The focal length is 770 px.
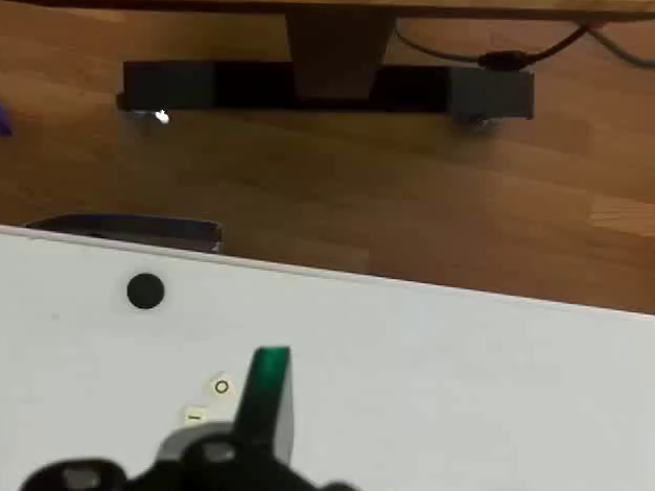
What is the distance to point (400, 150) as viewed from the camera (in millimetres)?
1305

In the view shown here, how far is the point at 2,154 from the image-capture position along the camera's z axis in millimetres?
1339

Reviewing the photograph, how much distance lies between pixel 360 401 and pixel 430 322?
0.095 meters

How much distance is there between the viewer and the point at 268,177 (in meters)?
1.315

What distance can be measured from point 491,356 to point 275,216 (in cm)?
69.3

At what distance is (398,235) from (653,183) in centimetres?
44.3

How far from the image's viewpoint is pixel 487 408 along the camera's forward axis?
0.682 metres

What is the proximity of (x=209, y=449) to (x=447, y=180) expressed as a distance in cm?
121.7

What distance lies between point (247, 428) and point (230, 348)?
56.3 cm

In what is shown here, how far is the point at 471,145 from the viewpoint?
4.270 feet

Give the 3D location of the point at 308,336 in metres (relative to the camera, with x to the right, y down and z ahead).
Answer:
(-0.016, 0.082, 0.680)

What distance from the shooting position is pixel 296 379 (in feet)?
2.231

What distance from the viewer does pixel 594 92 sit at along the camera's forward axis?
4.250ft

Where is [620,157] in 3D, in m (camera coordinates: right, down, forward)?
(0.498, -0.150, 1.294)

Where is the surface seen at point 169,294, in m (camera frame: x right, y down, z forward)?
(-0.138, 0.043, 0.679)

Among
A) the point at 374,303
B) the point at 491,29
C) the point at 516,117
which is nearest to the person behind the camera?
the point at 374,303

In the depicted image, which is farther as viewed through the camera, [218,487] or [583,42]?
[583,42]

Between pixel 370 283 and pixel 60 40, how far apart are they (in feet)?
2.972

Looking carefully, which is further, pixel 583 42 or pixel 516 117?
pixel 583 42

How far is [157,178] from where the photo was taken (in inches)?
52.26

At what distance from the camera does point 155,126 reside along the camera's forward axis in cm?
132.8

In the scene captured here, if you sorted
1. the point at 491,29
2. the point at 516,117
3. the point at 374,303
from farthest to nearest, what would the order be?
the point at 491,29, the point at 516,117, the point at 374,303

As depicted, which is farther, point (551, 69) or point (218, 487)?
point (551, 69)
